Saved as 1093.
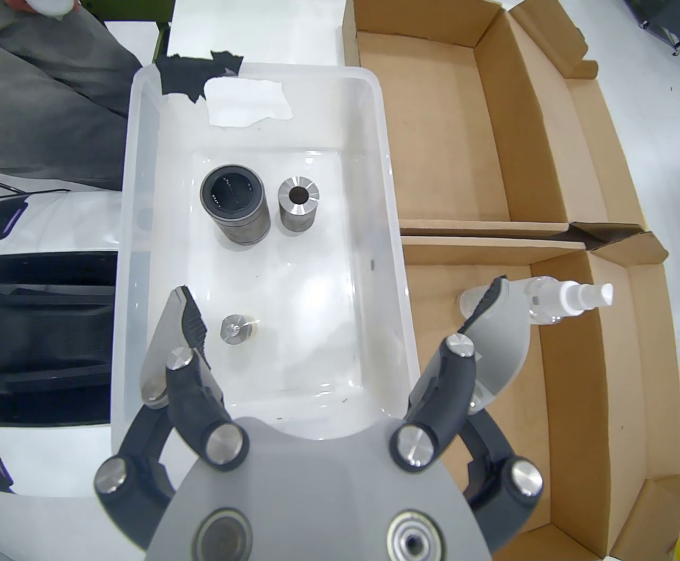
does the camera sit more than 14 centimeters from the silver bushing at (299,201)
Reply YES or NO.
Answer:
YES
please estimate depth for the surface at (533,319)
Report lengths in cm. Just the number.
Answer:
20.1
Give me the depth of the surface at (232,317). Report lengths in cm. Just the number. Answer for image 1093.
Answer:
21.1
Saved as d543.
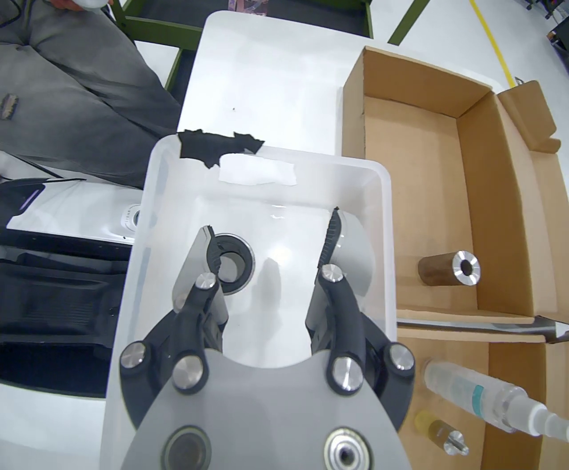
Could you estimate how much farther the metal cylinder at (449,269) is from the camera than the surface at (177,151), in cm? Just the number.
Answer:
4.7
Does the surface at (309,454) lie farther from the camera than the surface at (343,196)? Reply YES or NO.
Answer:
NO
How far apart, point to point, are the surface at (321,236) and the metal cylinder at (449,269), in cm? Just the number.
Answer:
14.5
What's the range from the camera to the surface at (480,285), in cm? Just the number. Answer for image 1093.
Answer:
29.4
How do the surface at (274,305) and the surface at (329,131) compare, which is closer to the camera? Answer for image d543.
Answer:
surface at (274,305)
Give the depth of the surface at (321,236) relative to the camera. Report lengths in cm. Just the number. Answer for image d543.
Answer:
26.5
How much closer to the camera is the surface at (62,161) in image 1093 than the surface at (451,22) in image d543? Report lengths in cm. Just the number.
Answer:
104.4
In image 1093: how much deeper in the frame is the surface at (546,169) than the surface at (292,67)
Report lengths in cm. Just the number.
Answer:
6.8
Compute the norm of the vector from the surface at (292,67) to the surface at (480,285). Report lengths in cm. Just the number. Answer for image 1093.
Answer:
29.1
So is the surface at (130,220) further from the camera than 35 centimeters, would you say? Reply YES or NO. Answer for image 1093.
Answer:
NO
